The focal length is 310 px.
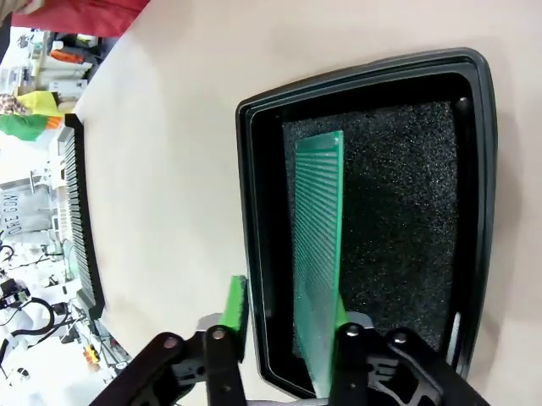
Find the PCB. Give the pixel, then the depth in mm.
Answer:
[318,245], 136 mm

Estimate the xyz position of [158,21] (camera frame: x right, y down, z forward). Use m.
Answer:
(-0.138, -0.229, 0.302)

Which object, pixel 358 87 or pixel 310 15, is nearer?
pixel 358 87

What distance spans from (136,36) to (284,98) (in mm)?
333

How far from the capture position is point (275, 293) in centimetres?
19.0

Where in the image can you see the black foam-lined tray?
(263,212)

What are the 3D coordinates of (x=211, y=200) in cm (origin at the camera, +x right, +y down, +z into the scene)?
(-5.3, -0.9, 26.2)

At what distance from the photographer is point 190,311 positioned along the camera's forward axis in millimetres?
320

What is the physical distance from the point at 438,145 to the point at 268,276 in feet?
0.406

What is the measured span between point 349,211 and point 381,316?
0.201ft

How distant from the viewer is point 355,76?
0.397 ft

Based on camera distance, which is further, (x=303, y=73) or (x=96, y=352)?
(x=96, y=352)

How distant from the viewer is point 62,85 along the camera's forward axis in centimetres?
371.9

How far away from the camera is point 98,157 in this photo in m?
0.507

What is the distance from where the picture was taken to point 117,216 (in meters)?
0.460

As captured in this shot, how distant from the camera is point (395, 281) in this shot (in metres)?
0.145

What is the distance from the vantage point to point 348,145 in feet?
0.512

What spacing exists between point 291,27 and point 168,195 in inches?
8.52

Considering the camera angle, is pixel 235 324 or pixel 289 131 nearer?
pixel 235 324
